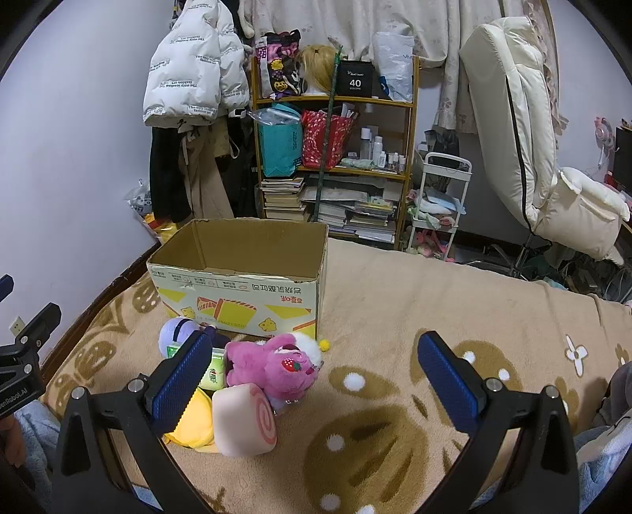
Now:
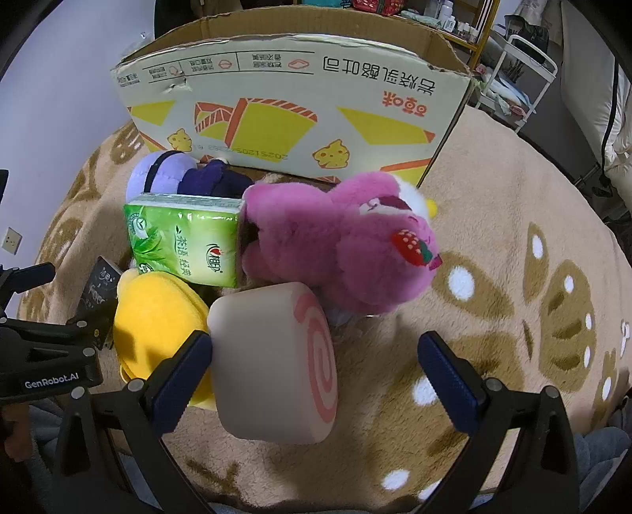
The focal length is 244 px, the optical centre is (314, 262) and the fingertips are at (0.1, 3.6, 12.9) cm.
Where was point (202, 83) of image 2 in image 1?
[200, 288]
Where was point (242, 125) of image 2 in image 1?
[222, 310]
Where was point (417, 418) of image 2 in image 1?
[334, 459]
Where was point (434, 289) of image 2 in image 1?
[334, 387]
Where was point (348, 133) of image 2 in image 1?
[272, 314]
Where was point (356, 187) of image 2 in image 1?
[274, 342]
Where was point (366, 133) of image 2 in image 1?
[280, 314]
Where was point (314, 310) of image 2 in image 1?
[259, 394]
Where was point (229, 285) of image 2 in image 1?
[220, 388]
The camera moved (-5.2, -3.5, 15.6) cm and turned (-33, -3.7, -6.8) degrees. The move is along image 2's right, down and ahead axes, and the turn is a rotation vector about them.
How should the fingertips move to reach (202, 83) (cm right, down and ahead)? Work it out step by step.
Match in image 1: (200, 288)
Lens distortion: too large to triangulate
Depth by eye ≈ 10.9 cm
Right of the camera ≈ -7.0 cm
Down from the camera ≈ -11.1 cm
Offset = (right, down, depth) − fingertips = (-7.0, -11.1, 10.9) − (0.1, 3.6, 12.9) = (-7.1, -14.7, -2.0) cm
Would closing now pinch that exact spot? no
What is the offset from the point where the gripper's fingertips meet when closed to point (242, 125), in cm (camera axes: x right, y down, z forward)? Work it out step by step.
Match in image 1: (222, 310)
Lens distortion: too large to triangulate
Depth by eye ≈ 14.2 cm
Right of the camera ≈ -4.9 cm
Down from the camera ≈ -9.3 cm
Offset = (right, down, depth) − fingertips = (-4.9, -9.3, 14.2) − (0.1, 3.6, 12.9) = (-5.0, -12.9, 1.3) cm
Would closing now pinch that exact spot? no
